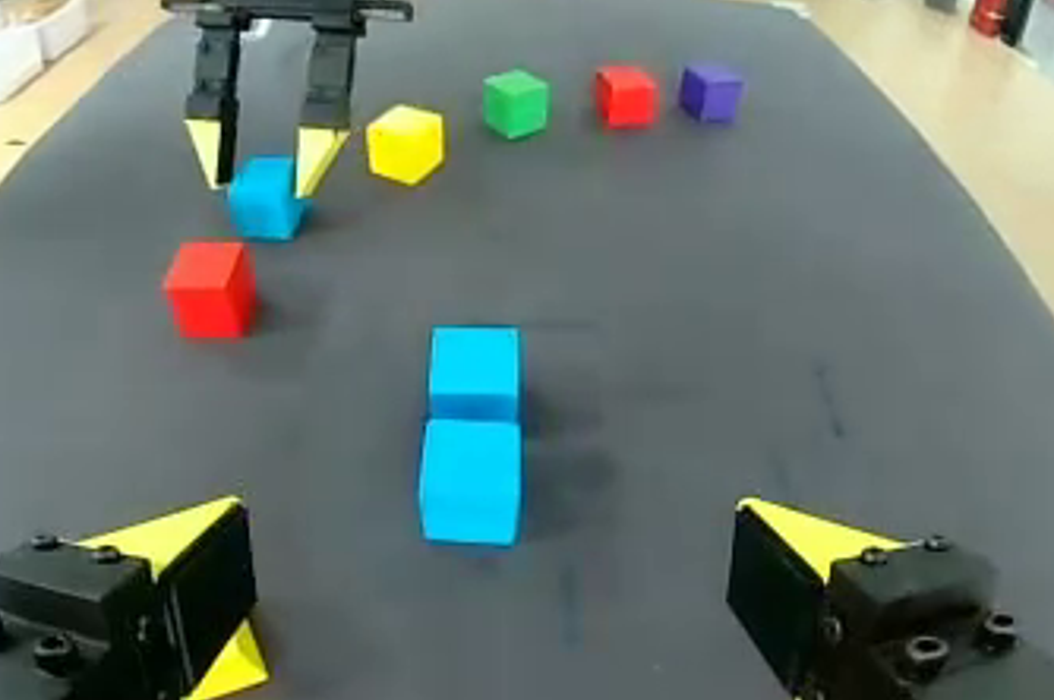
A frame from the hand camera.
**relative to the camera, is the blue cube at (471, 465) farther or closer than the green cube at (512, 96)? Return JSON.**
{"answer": "closer"}

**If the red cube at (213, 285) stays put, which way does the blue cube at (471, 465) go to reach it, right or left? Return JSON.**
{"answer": "left"}

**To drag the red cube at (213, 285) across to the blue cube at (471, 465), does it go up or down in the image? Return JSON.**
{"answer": "down"}

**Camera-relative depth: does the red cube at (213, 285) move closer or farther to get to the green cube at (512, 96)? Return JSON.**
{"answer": "farther"}

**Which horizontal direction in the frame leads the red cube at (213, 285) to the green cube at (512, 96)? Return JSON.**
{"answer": "right"}

